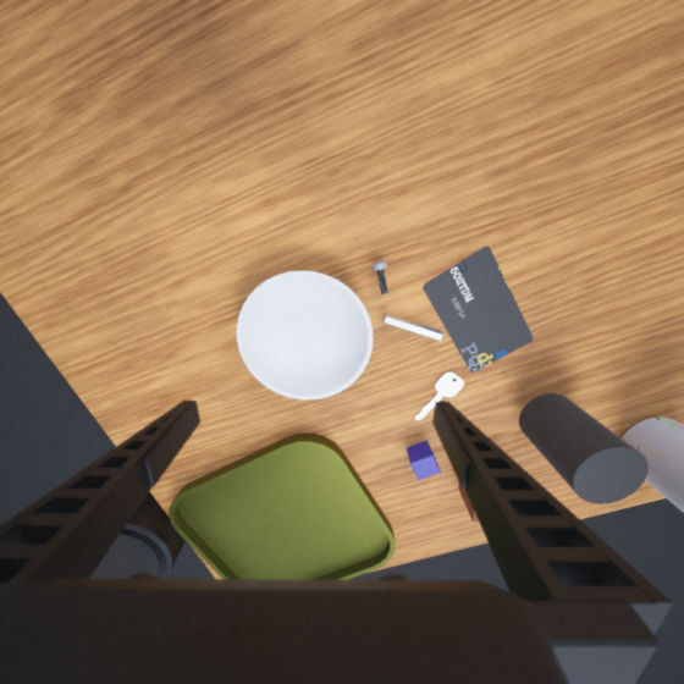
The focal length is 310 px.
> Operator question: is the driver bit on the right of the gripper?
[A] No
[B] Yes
[B]
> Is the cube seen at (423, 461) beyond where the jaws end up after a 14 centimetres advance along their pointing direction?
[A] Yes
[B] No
[B]
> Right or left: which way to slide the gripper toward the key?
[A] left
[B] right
[B]
